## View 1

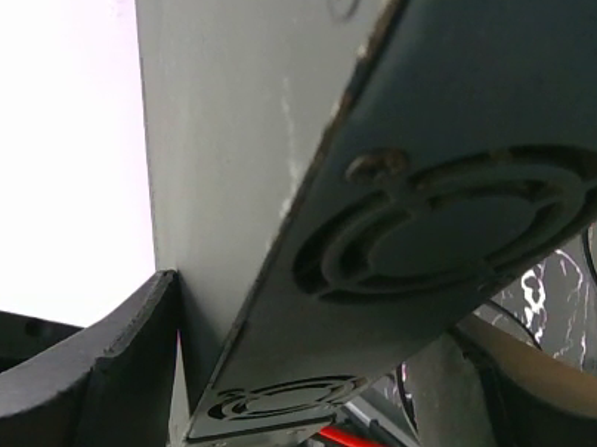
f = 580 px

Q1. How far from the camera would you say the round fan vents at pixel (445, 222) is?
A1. Close to 6.4 cm.

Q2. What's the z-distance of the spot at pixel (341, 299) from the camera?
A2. It's 8.0 cm away.

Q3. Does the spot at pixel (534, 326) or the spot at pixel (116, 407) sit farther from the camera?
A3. the spot at pixel (534, 326)

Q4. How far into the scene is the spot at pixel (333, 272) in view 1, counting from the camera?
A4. That's 7.0 cm.

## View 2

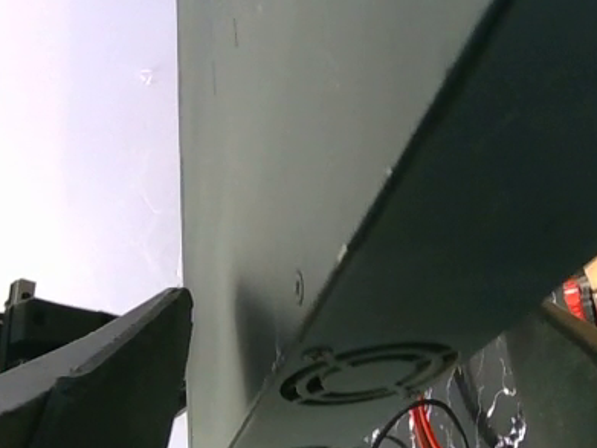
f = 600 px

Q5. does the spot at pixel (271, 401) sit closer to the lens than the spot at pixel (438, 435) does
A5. Yes

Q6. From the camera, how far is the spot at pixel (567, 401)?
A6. The spot at pixel (567, 401) sits about 10.1 cm away.

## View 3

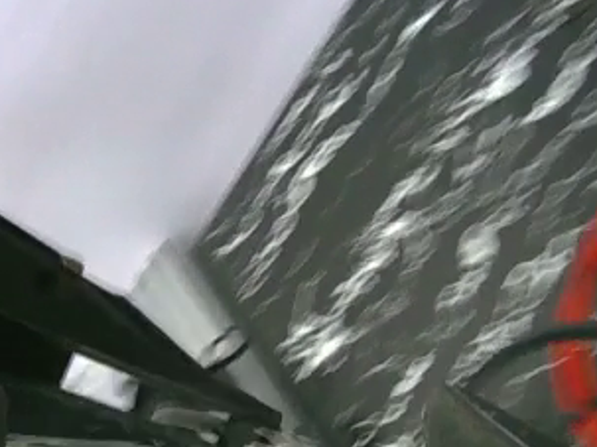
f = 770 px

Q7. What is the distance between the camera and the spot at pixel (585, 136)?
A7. That's 55.9 cm.

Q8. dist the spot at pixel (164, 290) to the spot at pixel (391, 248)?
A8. It comes to 31.8 cm.

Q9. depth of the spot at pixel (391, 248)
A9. 64.8 cm or so.

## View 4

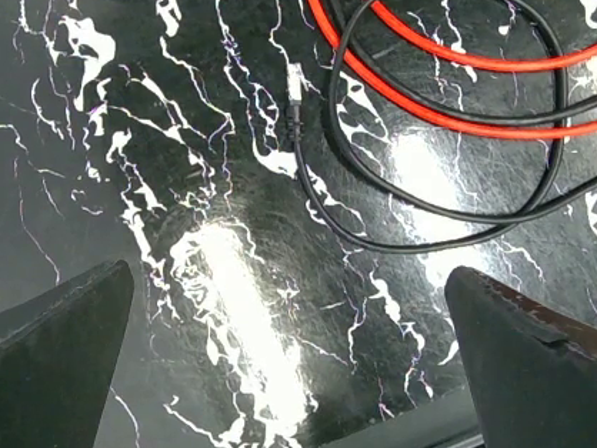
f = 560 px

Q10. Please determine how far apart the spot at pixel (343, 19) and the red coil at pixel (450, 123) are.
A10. About 9.1 cm.

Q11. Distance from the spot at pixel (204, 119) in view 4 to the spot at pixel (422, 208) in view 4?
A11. Around 14.6 cm, point to point.

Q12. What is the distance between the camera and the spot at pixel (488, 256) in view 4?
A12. Its depth is about 34.8 cm.

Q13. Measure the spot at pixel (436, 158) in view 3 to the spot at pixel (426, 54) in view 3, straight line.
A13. The distance is about 10.7 cm.

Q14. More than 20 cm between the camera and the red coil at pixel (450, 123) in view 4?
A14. Yes

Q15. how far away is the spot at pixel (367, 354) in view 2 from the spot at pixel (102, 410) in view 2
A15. Just about 4.5 cm.

